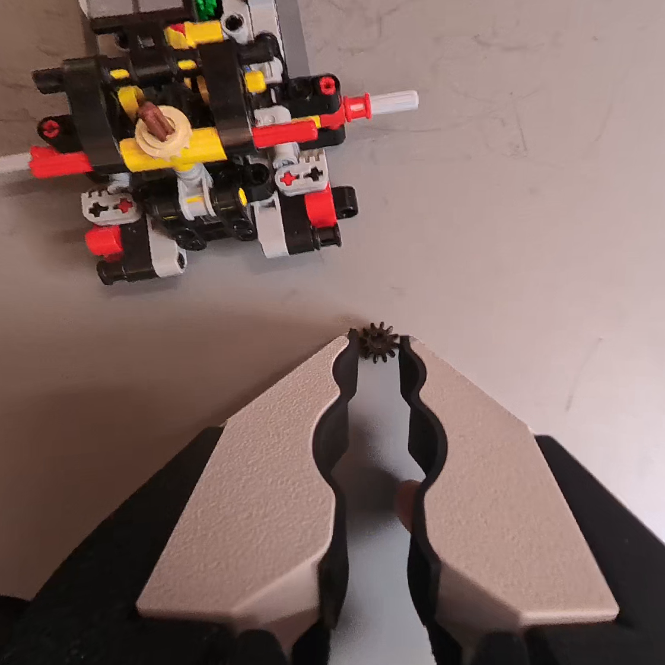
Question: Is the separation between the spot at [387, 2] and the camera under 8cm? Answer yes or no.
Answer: No

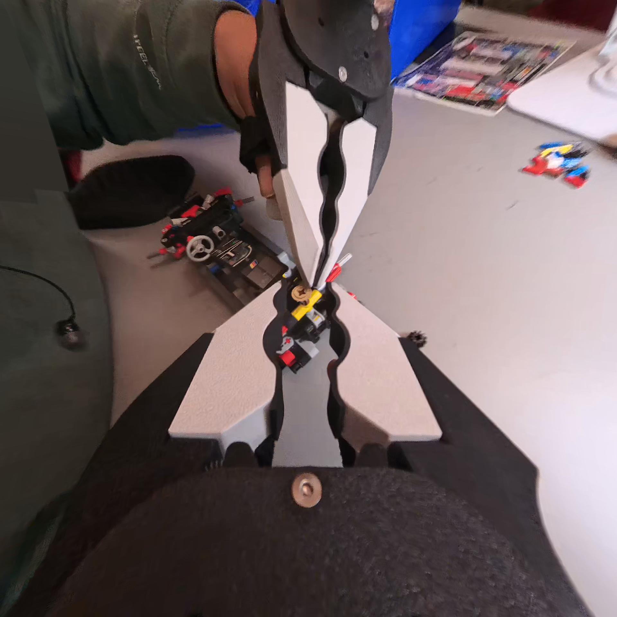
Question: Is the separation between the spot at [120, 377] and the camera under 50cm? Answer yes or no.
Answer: Yes

